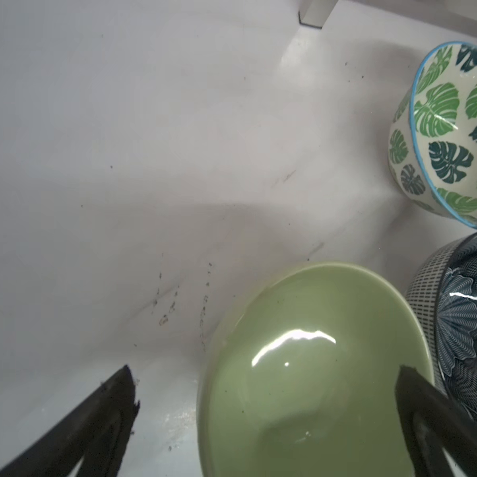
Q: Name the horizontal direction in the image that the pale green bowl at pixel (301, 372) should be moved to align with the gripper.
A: left
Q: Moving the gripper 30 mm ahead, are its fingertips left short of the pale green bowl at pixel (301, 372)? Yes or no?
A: yes
